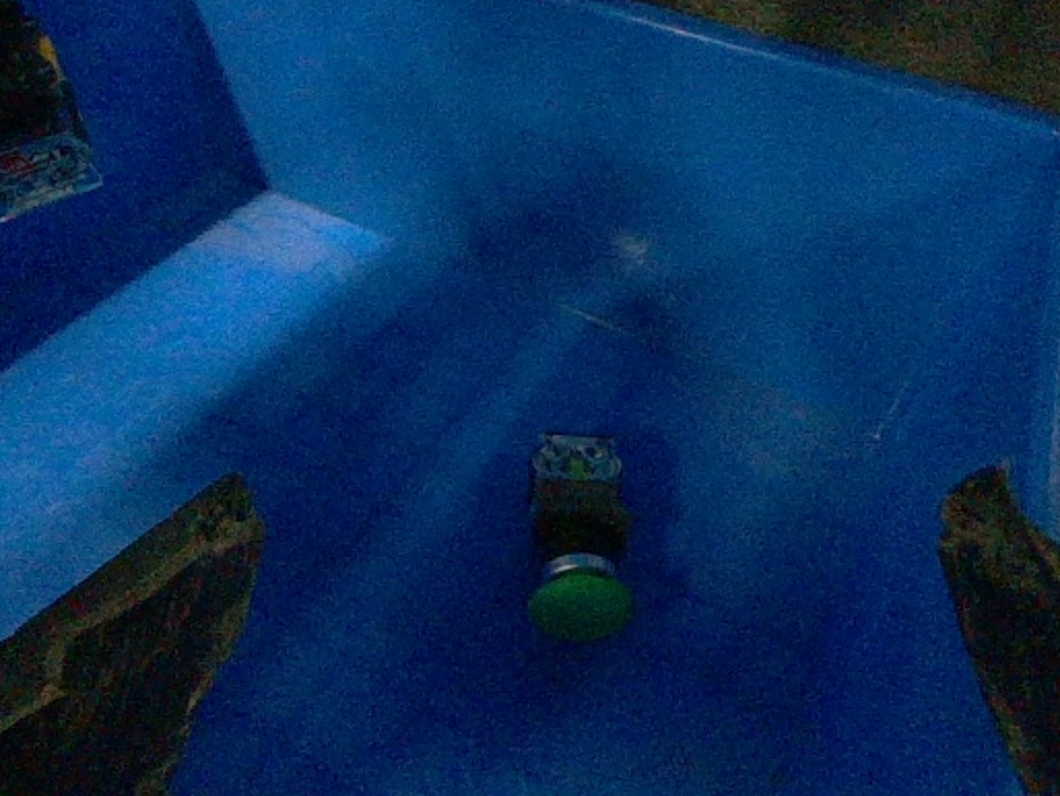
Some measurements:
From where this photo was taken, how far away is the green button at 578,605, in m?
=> 0.297
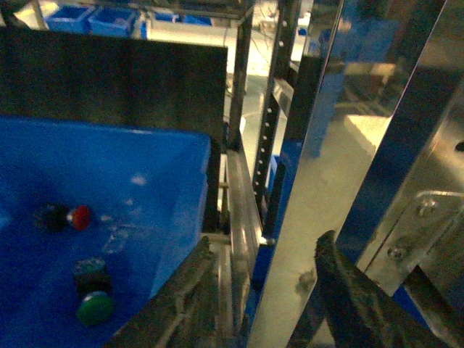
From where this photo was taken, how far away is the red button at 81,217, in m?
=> 0.431
